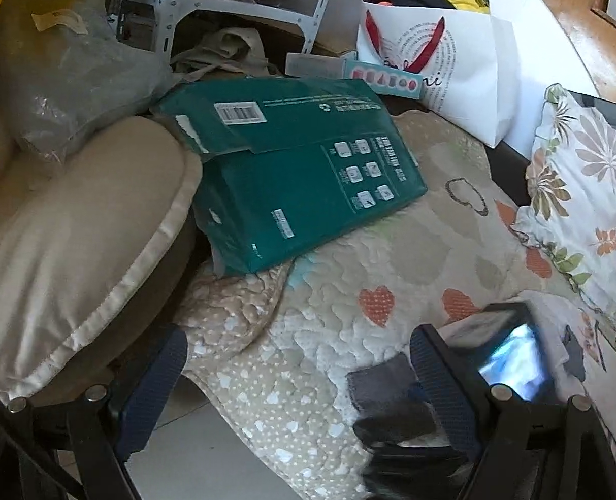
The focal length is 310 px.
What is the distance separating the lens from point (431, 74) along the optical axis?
0.56m

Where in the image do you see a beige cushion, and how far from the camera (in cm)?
(49, 256), 15.2 cm

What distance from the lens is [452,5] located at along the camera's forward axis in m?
0.44

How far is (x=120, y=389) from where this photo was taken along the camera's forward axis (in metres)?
0.07

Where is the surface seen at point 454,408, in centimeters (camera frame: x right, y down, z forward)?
(4.1, 4.5, 7.3)

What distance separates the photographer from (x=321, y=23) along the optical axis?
0.69m

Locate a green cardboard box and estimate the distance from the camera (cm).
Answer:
(303, 165), 33.4 cm

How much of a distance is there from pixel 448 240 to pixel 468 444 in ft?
1.33

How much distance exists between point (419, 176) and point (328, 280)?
0.25 meters

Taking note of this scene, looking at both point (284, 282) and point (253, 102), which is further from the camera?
point (253, 102)

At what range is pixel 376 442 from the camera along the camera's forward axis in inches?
8.83

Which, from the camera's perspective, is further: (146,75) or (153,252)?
(146,75)

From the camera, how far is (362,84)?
0.45 metres

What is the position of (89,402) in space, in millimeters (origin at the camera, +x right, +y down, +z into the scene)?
(-57, 41, 60)

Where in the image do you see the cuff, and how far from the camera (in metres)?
(380, 382), 0.256 metres

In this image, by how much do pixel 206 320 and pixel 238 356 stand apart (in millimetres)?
44

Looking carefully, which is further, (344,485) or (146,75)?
(146,75)

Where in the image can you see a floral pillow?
[603,190]

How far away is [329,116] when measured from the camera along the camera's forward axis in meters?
0.38

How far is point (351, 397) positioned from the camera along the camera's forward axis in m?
0.25

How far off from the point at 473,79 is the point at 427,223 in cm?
40.2
